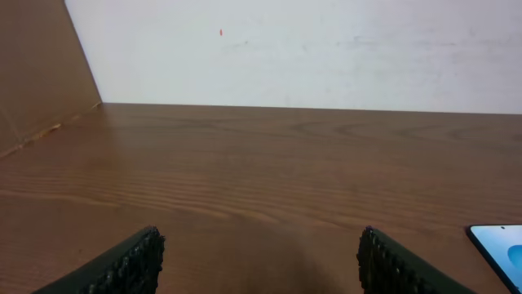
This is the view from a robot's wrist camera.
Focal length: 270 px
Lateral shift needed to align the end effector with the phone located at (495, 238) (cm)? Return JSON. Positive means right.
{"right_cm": 24.9}
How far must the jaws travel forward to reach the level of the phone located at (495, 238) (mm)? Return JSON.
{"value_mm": 139}
